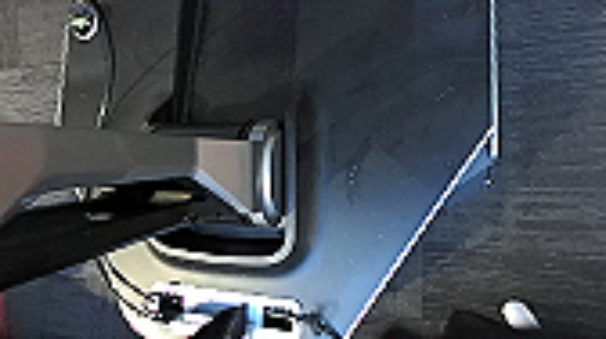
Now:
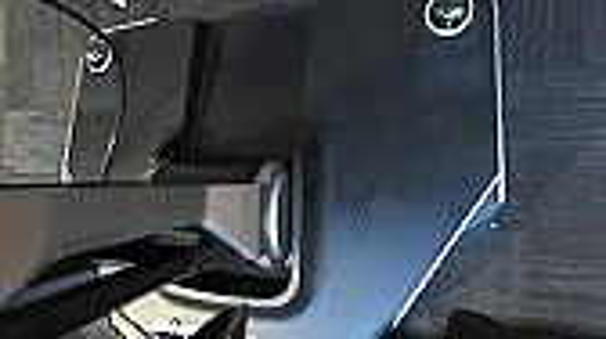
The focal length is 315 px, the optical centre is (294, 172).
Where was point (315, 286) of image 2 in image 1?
[310, 243]
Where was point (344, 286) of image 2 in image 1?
[338, 244]
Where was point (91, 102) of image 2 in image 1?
[79, 70]
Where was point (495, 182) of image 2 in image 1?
[488, 135]
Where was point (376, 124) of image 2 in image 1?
[369, 82]
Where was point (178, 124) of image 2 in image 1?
[169, 90]
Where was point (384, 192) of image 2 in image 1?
[377, 150]
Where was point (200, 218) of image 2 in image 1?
[191, 169]
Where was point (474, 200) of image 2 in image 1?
[466, 153]
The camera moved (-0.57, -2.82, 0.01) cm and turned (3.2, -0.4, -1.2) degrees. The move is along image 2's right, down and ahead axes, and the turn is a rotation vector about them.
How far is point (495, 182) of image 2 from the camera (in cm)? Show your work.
Same point in image 1: (488, 135)
Lens distortion: small
Corrected for the turn = (488, 135) rotated by (-3.2, 0.4, 1.2) degrees = (491, 157)
Disparity in y = 157 - 182 = -25 px
Pixels from centre = 157 - 172 = -15 px
Depth = (focal length * move down - pixels from centre * move ahead) / disparity = (315 * (-2.82) - (-15) * 0.01) / (-25) = (-888.3 - (-0.15)) / (-25) = -888.15 / (-25) = 35.5 cm
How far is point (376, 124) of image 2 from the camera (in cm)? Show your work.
Same point in image 1: (369, 82)
Lens distortion: small
Corrected for the turn = (369, 82) rotated by (-3.2, 0.4, 1.2) degrees = (372, 102)
Disparity in y = 102 - 124 = -22 px
Pixels from centre = 102 - 172 = -70 px
Depth = (focal length * move down - pixels from centre * move ahead) / disparity = (315 * (-2.82) - (-70) * 0.01) / (-22) = (-888.3 - (-0.7)) / (-22) = -887.6 / (-22) = 40.3 cm
